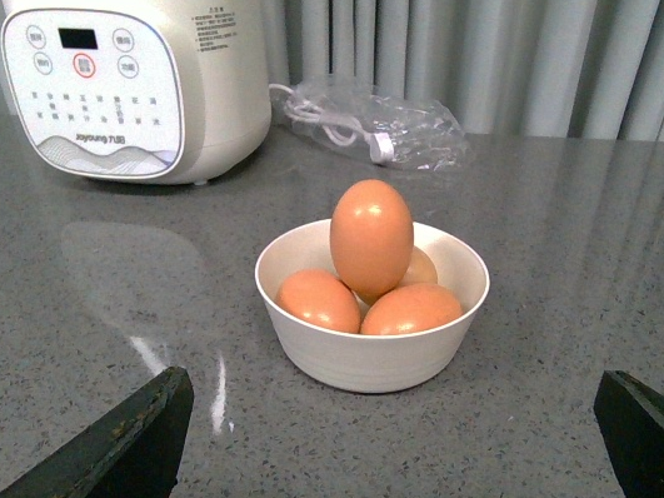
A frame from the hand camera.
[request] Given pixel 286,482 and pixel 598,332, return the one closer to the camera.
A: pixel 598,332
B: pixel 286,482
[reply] B
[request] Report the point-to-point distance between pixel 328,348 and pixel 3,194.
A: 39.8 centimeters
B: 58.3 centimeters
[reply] A
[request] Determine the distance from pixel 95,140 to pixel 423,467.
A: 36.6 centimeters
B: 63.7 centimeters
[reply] A
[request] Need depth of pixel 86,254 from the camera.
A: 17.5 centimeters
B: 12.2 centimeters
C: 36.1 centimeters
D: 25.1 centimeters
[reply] C
